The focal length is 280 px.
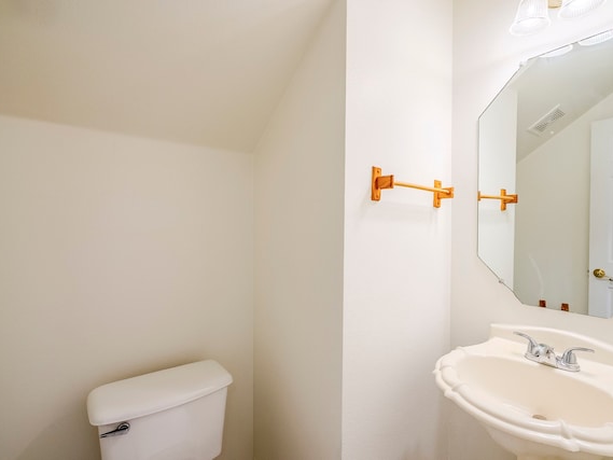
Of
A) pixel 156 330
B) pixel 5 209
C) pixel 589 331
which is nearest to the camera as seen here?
pixel 589 331

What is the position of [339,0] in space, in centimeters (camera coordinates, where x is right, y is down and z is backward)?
(11, -77, -93)

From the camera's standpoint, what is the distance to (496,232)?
3.73ft

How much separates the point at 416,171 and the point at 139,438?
4.74 ft

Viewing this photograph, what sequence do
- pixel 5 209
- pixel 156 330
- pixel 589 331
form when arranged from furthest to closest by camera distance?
pixel 156 330 > pixel 5 209 > pixel 589 331

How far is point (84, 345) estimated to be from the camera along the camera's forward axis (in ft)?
3.90

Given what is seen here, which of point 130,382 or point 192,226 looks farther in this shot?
point 192,226

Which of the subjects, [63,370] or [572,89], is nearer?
[572,89]

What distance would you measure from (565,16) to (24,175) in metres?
2.02

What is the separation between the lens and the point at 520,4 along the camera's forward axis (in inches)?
37.5

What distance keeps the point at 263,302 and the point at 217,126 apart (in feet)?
2.96

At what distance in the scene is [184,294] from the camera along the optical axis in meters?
1.39

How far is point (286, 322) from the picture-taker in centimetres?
125

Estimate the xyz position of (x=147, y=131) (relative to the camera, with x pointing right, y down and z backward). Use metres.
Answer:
(-0.71, -0.44, -1.27)

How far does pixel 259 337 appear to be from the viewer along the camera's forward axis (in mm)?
1513

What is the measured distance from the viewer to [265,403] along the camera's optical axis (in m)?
1.43

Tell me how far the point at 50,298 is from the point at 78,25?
39.2 inches

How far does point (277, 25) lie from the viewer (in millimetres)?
1011

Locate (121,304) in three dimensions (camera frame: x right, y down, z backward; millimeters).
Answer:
(-817, 329, -1254)

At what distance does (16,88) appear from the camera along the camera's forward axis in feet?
3.30

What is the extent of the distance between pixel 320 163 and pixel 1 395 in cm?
147

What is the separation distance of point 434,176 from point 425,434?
3.62 ft

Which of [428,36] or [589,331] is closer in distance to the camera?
[589,331]
